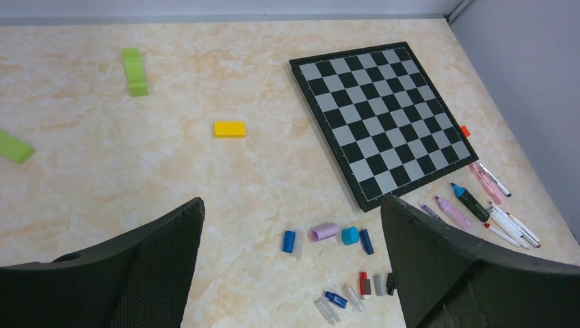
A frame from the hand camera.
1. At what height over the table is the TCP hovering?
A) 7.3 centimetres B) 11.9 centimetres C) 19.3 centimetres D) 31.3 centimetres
D)
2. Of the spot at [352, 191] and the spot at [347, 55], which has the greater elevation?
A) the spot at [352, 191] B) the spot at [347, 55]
B)
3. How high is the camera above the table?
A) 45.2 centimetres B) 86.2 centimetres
A)
